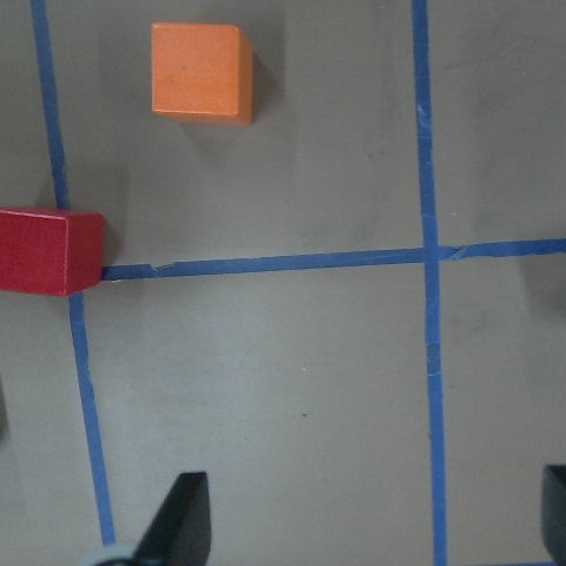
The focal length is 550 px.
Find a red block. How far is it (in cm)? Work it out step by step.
Location: (44, 250)
Edge pixels: (42, 294), (47, 208)
Size in pixels = √((47 - 42)² + (294 - 208)²) = 86 px
Real size ≈ 5.2 cm
Distance from the camera = focal length × real size / size in pixels = 550 × 5.2 / 86 = 33.3 cm
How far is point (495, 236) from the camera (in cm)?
36.8
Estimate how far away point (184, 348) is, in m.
0.385
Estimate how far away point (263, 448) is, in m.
0.396
